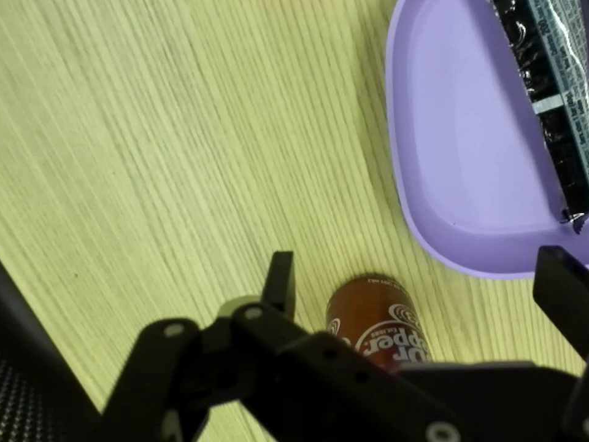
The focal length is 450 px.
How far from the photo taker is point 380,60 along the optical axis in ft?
0.766

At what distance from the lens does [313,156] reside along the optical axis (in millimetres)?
255

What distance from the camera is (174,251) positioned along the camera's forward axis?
0.925 ft

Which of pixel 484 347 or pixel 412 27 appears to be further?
pixel 484 347

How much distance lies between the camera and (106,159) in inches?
10.31

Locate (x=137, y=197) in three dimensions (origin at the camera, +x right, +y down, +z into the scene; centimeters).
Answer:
(-9.1, -1.3, 27.0)

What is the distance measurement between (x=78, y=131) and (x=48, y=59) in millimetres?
38

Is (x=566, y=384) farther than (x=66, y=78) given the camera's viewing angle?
No

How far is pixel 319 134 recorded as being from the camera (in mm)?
250

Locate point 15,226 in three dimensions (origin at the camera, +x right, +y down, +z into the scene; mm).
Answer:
(-165, 3, 280)

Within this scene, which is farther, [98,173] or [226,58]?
[98,173]

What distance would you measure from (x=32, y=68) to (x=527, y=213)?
0.287 m

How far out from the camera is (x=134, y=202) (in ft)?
0.889

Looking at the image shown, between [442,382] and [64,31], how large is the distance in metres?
0.246

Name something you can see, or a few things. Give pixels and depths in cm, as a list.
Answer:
- wrappers (585, 105): 20.8 cm
- purple plate (462, 153): 24.7 cm
- brown can (373, 310): 24.2 cm

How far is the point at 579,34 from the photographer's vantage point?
19.7 cm

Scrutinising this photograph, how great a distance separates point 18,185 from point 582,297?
285 mm

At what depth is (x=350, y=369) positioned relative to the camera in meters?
0.084
